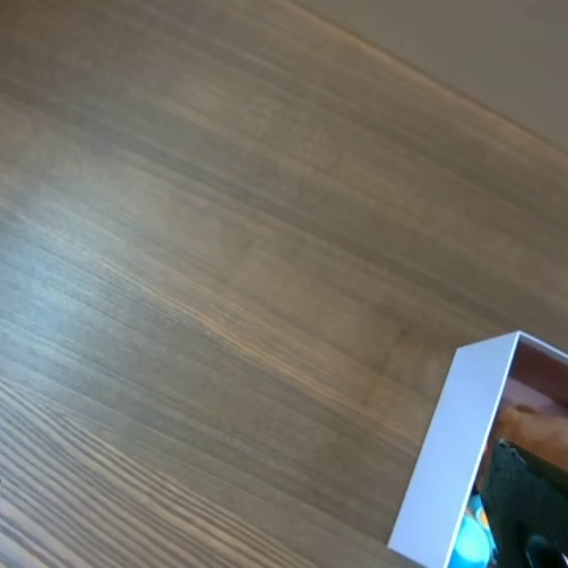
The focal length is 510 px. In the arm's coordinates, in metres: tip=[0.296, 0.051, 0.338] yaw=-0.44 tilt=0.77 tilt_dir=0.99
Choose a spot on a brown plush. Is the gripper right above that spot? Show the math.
Brown plush: at (559, 439)
Going straight down, the gripper lands at: (184, 448)
Gap right in the image ≈ 0.291 m
Gap up in the image ≈ 0.008 m
Image right, in the arm's axes = (cos(yaw), sin(yaw)) = (cos(-0.44), sin(-0.44)) = (0.905, -0.426)
Image up, in the arm's axes = (-sin(yaw), cos(yaw)) = (0.426, 0.905)
Move = gap right · image right + gap up · image up = 0.291 · (0.905, -0.426) + 0.008 · (0.426, 0.905) = (0.267, -0.117) m
Goal = tip + move = (0.296, 0.051) + (0.267, -0.117) = (0.563, -0.066) m
Distance to move = √(0.267² + (-0.117)²) = 0.292 m
Lined up (within 0.02 m)? 0.292 ≥ 0.02, so no
